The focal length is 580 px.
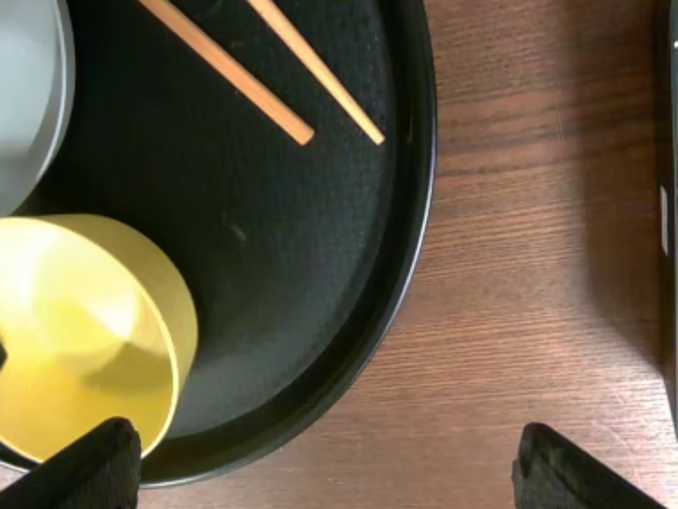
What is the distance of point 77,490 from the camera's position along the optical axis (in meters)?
0.073

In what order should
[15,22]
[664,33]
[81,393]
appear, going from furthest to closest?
[81,393]
[15,22]
[664,33]

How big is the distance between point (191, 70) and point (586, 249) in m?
0.176

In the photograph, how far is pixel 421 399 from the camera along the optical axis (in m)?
0.272

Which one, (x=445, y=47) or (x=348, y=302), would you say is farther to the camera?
(x=348, y=302)

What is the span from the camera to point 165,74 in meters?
0.239

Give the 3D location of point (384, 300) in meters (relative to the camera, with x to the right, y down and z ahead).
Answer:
(0.019, 0.019, 0.239)

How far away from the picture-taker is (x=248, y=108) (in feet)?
0.777

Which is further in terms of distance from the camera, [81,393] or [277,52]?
[81,393]

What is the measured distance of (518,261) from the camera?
0.789 ft

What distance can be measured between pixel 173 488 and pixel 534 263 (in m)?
0.229

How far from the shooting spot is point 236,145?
0.244m

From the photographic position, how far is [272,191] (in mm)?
247

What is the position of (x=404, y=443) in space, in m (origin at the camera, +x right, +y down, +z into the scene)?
(0.031, 0.091, 0.282)

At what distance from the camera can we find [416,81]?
0.209m

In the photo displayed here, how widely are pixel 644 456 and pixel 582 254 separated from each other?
99mm

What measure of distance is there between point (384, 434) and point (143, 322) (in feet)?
0.418

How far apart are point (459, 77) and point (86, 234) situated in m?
0.160

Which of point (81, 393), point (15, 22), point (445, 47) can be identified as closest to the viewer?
point (445, 47)

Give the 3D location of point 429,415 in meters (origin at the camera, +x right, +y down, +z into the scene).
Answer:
(0.042, 0.075, 0.274)

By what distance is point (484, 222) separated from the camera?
238 mm

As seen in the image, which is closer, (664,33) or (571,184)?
(664,33)

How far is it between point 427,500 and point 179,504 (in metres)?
0.139
